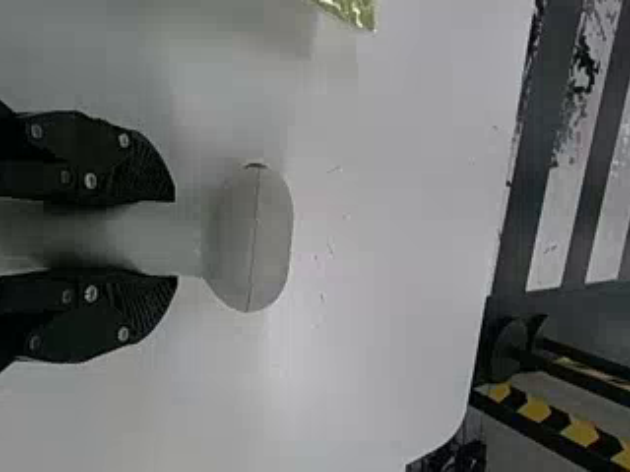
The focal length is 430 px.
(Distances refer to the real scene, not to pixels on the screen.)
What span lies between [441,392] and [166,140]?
1.133ft

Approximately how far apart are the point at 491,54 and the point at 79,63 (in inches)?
12.52

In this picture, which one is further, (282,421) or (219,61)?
(282,421)

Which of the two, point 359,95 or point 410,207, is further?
point 410,207

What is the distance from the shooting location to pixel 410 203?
0.335m

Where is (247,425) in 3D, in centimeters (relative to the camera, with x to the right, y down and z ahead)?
(-4.4, 12.4, 27.7)

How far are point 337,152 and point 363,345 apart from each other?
15.0 cm

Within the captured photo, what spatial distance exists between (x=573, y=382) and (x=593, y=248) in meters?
1.091

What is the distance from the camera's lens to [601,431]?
1749 millimetres

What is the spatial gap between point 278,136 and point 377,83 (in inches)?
3.44

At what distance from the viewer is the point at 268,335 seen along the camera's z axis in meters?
0.275

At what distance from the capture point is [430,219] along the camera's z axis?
0.353m

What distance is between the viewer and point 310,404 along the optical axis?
309mm

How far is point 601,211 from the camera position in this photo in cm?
253.2

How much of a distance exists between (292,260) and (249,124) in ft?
0.292

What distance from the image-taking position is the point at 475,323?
1.406 feet

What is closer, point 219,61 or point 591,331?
point 219,61

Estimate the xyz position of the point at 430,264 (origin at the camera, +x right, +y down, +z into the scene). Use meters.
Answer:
(0.098, 0.024, 0.365)

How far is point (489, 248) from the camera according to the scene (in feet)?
1.369

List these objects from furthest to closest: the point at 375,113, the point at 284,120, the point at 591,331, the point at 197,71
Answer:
the point at 591,331 > the point at 375,113 > the point at 284,120 > the point at 197,71

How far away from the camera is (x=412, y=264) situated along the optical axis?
350 millimetres

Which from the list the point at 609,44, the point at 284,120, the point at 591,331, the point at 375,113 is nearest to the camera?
the point at 284,120

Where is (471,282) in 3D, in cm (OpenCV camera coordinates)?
(14.9, 4.4, 40.8)
